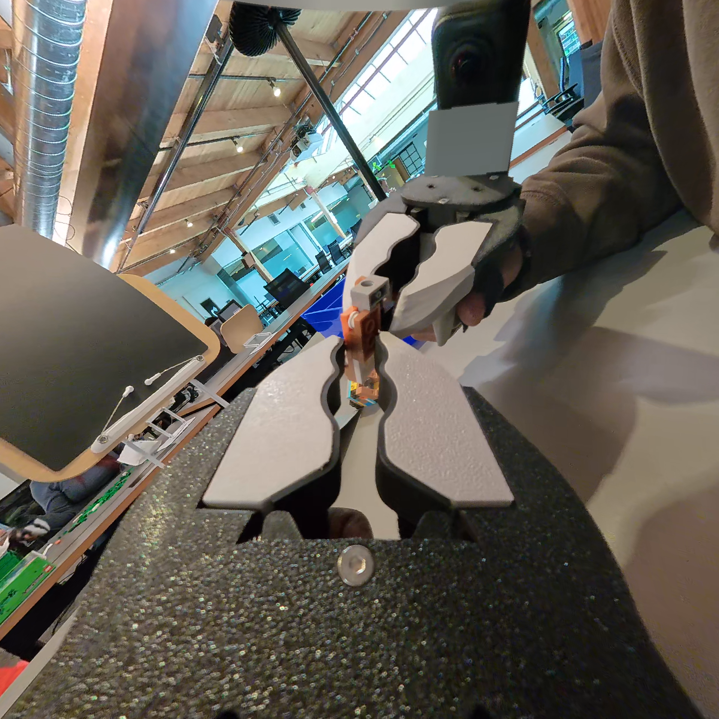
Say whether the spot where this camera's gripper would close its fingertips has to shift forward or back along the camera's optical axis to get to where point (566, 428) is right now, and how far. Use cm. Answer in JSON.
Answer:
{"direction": "forward", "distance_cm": 5.4}

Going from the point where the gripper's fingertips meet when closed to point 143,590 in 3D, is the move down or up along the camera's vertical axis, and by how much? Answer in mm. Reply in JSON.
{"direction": "down", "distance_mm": 48}

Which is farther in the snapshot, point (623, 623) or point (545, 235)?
point (545, 235)

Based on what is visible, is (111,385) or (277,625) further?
(111,385)

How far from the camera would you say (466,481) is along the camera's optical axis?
0.221 feet

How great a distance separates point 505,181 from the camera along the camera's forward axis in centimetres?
19.0

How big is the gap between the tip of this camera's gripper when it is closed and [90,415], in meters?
0.516

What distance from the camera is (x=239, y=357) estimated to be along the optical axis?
2.310 metres

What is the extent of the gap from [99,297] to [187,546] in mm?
665

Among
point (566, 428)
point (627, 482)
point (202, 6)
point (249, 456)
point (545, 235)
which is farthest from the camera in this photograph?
point (202, 6)

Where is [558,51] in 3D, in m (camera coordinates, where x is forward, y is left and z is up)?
(4.015, -2.649, 4.104)

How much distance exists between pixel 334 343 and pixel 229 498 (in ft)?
0.220

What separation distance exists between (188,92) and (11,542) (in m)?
4.524

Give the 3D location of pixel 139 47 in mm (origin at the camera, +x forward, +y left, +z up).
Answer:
(2085, 1523, 2154)

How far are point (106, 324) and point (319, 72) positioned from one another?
6107 mm

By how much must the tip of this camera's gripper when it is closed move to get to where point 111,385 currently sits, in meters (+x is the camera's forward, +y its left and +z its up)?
(0.341, 0.398, -0.051)

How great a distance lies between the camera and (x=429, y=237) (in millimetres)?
200

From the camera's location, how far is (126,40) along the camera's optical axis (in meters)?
2.062

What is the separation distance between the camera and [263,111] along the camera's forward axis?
4.831m

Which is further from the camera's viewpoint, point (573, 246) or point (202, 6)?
point (202, 6)

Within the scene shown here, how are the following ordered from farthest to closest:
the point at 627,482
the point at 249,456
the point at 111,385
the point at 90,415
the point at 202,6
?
1. the point at 202,6
2. the point at 111,385
3. the point at 90,415
4. the point at 627,482
5. the point at 249,456

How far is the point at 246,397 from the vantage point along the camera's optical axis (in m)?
0.091

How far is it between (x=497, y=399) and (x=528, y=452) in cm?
19.7

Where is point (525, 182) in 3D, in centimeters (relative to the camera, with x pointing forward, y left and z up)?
(29.7, -16.4, 17.4)

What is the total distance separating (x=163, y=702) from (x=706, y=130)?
0.317 meters

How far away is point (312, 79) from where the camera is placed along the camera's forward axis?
137.3 centimetres

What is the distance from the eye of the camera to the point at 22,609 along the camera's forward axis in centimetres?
104.5
